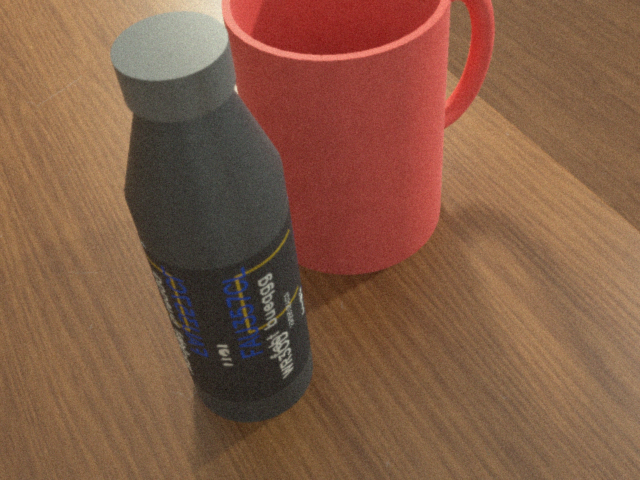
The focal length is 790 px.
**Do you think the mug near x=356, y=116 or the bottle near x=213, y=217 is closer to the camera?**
The bottle

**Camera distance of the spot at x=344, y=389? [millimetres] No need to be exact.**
About 302 mm

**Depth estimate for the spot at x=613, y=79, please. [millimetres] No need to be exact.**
About 1489 mm

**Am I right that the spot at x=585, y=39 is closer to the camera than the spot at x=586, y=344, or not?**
No

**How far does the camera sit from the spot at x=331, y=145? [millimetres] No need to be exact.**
About 285 mm

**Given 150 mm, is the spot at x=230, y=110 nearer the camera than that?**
No

